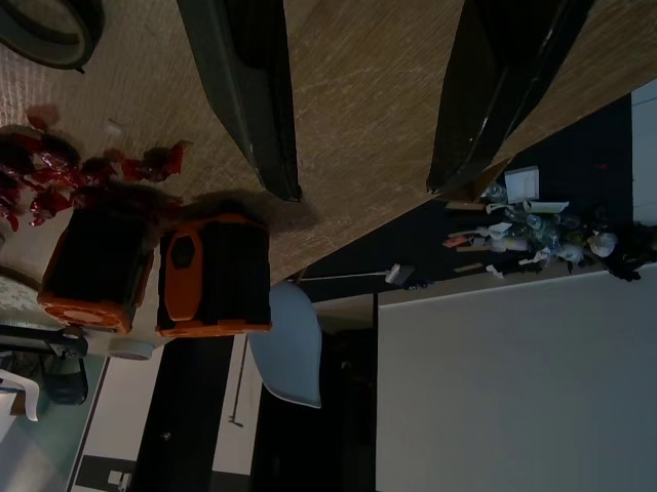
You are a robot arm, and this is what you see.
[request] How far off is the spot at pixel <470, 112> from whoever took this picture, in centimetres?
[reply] 8.2
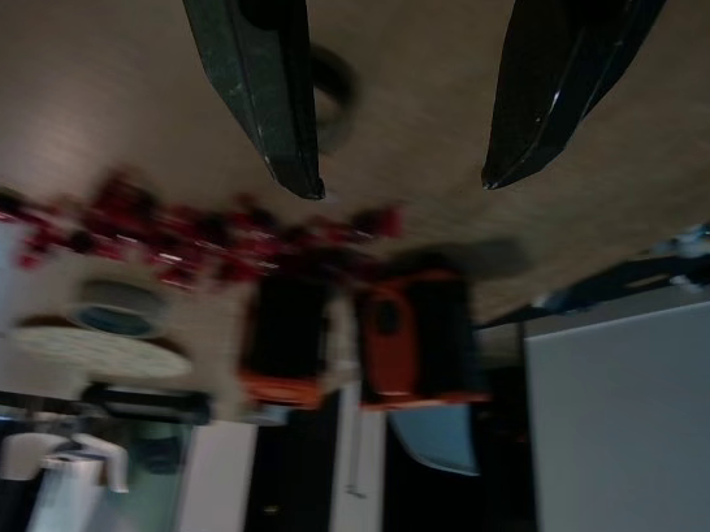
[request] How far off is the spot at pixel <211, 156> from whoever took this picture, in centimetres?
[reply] 26.9
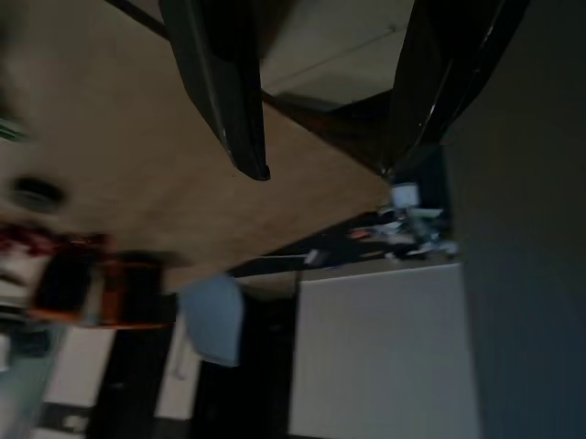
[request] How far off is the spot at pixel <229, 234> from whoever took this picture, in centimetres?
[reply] 39.7
